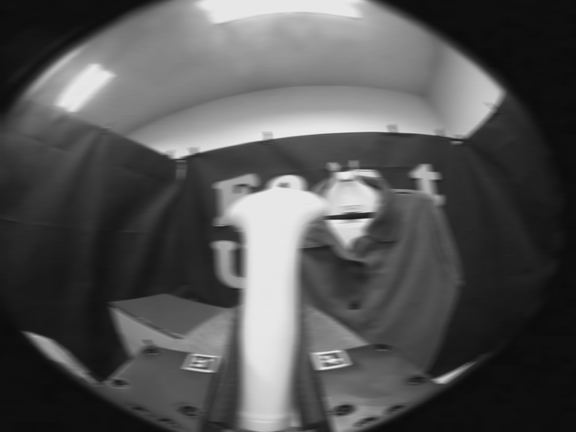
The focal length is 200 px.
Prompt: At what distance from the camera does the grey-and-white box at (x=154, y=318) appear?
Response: around 42.3 cm

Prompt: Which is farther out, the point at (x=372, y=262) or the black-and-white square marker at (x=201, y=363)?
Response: the point at (x=372, y=262)

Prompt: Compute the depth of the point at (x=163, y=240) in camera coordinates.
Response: around 97.9 cm

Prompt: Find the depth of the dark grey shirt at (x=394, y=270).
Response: around 30.5 cm

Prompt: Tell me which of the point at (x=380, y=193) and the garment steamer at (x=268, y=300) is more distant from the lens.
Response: the point at (x=380, y=193)

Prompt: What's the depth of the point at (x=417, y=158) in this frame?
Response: around 94.1 cm

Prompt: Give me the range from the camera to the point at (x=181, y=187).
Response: around 117.9 cm

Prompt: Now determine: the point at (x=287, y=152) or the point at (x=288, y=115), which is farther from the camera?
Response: the point at (x=288, y=115)

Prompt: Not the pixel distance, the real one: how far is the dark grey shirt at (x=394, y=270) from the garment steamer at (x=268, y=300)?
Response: around 29.5 cm

